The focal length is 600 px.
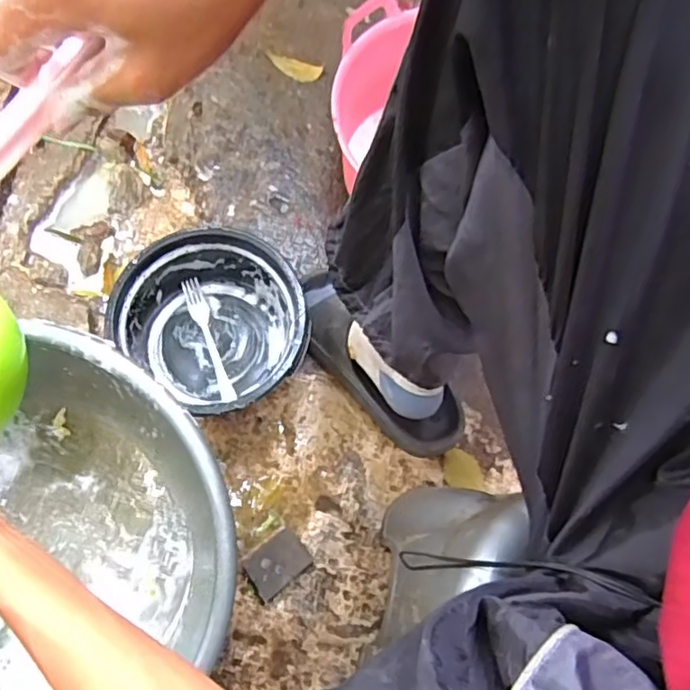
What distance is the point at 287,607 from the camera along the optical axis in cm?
67.5

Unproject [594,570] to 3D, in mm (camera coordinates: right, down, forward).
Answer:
(150, 142, 389)

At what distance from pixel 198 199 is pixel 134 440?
0.367 meters

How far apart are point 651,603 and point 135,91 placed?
0.385m

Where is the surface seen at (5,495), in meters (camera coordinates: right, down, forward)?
(-0.393, 0.173, 0.624)

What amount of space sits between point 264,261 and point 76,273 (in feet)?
0.935

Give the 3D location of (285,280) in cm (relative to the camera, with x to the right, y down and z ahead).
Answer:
(-7.8, -7.3, 73.5)

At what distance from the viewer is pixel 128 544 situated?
0.632 metres

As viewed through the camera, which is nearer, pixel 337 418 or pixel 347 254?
pixel 347 254

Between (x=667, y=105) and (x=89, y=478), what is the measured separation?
0.603 metres

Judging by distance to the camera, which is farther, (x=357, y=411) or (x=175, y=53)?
(x=357, y=411)

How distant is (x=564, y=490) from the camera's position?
0.411 m

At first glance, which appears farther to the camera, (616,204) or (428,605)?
(428,605)

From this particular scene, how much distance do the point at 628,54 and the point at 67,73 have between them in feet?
0.822

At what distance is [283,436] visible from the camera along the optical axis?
2.469 feet

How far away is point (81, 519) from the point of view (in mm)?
629

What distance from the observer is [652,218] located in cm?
34.4

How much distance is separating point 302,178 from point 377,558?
1.682 ft

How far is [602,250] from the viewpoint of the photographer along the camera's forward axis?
354mm

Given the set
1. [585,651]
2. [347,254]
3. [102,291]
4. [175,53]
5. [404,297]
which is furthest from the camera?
[102,291]

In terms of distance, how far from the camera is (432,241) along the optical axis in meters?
0.478

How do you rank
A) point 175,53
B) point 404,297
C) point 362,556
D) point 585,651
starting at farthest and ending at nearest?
point 362,556
point 404,297
point 585,651
point 175,53

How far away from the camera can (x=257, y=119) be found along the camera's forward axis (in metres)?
0.877
